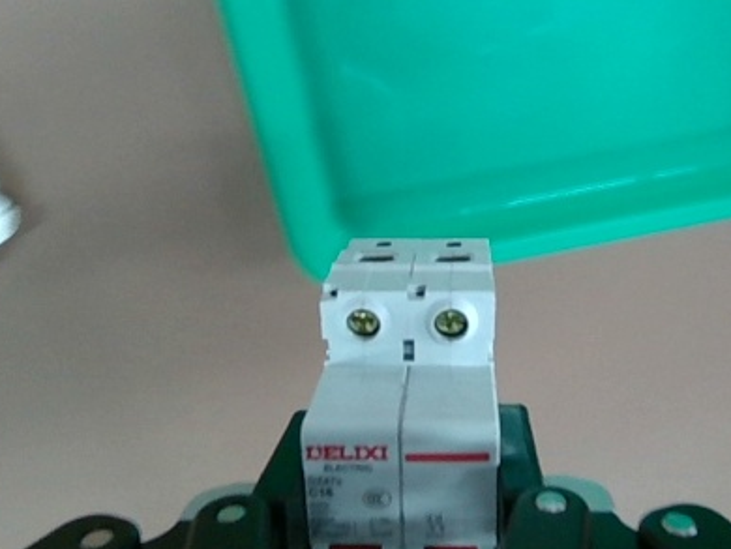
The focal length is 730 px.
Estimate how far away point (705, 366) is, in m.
0.524
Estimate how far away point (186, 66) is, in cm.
40.9
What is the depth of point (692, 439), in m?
0.550
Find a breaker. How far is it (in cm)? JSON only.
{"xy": [400, 430], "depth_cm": 13.0}
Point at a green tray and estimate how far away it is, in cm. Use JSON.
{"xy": [533, 0], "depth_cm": 41.1}
